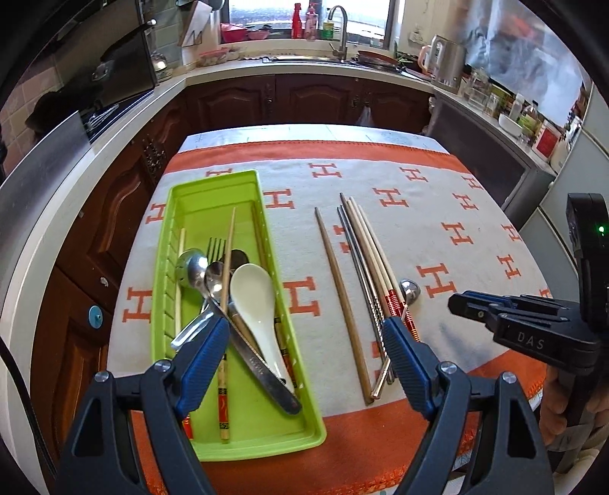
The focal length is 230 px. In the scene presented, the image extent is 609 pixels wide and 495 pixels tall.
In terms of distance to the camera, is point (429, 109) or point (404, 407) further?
point (429, 109)

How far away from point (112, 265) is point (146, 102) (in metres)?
0.437

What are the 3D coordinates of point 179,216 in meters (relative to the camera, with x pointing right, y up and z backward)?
(-0.162, 0.056, -0.274)

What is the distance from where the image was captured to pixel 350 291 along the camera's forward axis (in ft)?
0.787

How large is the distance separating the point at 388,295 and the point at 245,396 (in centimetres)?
17.1

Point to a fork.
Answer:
(217, 245)

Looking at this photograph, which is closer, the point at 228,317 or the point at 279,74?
the point at 228,317

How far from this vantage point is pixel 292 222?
0.293 metres

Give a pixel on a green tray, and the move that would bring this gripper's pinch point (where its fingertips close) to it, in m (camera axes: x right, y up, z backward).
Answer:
(243, 437), offset (-0.049, -0.114, -0.018)

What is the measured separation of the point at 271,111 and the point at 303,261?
82.3 cm

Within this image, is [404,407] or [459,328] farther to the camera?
[459,328]

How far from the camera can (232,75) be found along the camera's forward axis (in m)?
0.647

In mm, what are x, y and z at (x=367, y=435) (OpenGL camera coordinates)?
(55, -152, -154)

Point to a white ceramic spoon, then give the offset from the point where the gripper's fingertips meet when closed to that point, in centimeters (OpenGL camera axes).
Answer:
(253,296), offset (-4.5, 0.0, -7.6)

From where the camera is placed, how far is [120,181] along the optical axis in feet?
1.163

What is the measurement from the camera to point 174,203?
26.3cm

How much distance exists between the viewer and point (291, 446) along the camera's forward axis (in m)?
0.118

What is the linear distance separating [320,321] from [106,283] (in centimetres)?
37.1

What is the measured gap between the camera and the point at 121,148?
12.40 inches

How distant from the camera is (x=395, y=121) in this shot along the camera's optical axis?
0.908m
